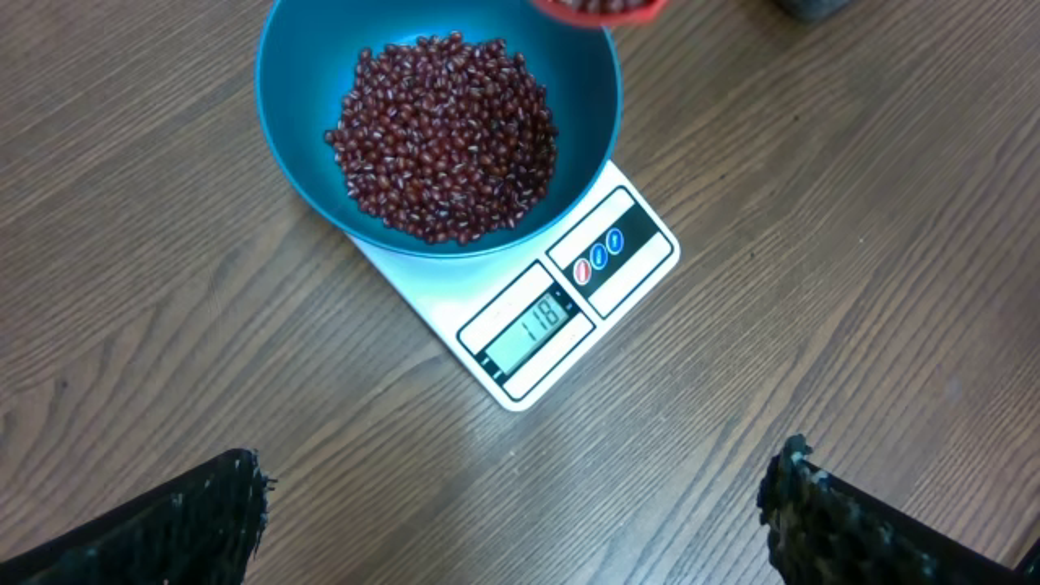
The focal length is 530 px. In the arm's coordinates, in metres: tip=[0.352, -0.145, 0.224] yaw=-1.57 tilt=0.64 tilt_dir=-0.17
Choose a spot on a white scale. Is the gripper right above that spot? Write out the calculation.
White scale: pixel (522, 306)
Where the gripper would land: (474, 414)
Offset right in the image: about 0.027 m
Offset up in the image: about 0.064 m
Image right, in the arm's axes = (cos(yaw), sin(yaw)) = (cos(-1.57), sin(-1.57)) = (0.001, -1.000)
Image up, in the arm's axes = (-sin(yaw), cos(yaw)) = (1.000, 0.001)
Move = offset right * image right + offset up * image up = 0.027 * (0.001, -1.000) + 0.064 * (1.000, 0.001) = (0.064, -0.027) m
New position = tip + move = (0.352, -0.145) + (0.064, -0.027) = (0.416, -0.172) m
Length of the move = sqrt(0.064^2 + (-0.027)^2) = 0.069 m
Lined up (within 0.02 m)? 0.069 >= 0.02, so no
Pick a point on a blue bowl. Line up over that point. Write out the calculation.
Blue bowl: pixel (319, 31)
Where the gripper would land: (474, 414)
Offset right in the image: about -0.085 m
Offset up in the image: about 0.193 m
Image right, in the arm's axes = (cos(yaw), sin(yaw)) = (cos(-1.57), sin(-1.57)) = (0.001, -1.000)
Image up, in the arm's axes = (-sin(yaw), cos(yaw)) = (1.000, 0.001)
Move = offset right * image right + offset up * image up = -0.085 * (0.001, -1.000) + 0.193 * (1.000, 0.001) = (0.193, 0.085) m
New position = tip + move = (0.352, -0.145) + (0.193, 0.085) = (0.545, -0.060) m
Length of the move = sqrt(0.193^2 + 0.085^2) = 0.211 m
Lined up already (within 0.02 m)? 0.211 >= 0.02, so no
